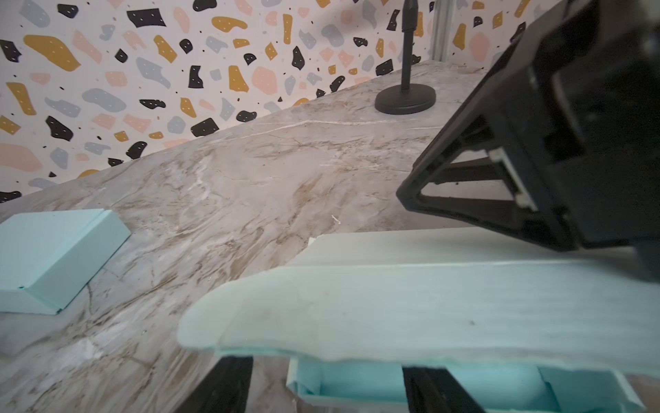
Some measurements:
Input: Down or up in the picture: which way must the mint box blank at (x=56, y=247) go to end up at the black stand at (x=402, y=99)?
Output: up
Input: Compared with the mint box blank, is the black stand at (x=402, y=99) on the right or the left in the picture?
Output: right
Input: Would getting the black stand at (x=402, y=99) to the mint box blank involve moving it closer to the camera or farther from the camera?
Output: closer
